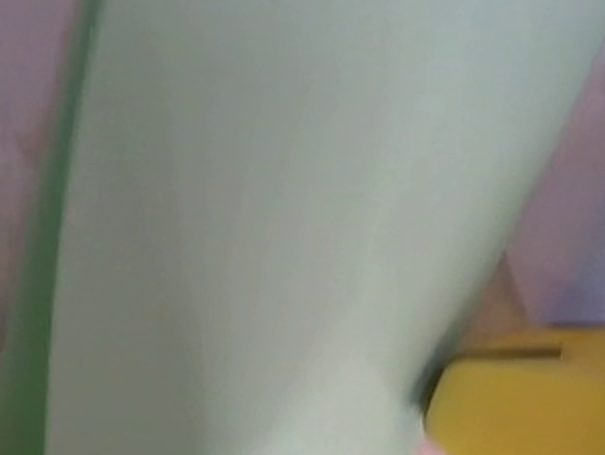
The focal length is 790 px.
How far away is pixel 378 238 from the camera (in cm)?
11.3

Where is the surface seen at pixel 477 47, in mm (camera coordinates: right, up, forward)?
(23, 24, 113)

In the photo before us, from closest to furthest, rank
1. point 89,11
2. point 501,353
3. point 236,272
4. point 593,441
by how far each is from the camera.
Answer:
point 89,11, point 236,272, point 593,441, point 501,353

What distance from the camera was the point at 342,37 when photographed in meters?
0.091

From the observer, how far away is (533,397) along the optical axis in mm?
131

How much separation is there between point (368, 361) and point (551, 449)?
3.2cm

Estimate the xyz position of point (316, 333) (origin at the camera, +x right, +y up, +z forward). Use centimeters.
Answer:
(0.2, -1.5, 11.1)

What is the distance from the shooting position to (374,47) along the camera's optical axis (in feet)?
0.313

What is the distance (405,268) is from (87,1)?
0.232 ft

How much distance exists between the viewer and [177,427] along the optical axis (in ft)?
0.312

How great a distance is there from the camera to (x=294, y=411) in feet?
0.376

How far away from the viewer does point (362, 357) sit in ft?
0.405

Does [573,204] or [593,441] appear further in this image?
[573,204]

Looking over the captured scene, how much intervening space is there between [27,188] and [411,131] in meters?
0.057

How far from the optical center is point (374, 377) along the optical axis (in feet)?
0.423

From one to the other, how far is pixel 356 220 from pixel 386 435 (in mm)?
52

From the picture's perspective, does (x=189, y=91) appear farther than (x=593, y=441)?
No

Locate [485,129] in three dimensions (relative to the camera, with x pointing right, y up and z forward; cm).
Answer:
(2.7, 1.4, 12.4)

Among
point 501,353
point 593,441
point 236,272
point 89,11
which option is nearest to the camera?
point 89,11

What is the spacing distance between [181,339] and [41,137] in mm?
32

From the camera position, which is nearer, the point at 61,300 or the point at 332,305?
the point at 61,300

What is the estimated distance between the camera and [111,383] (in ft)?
0.273
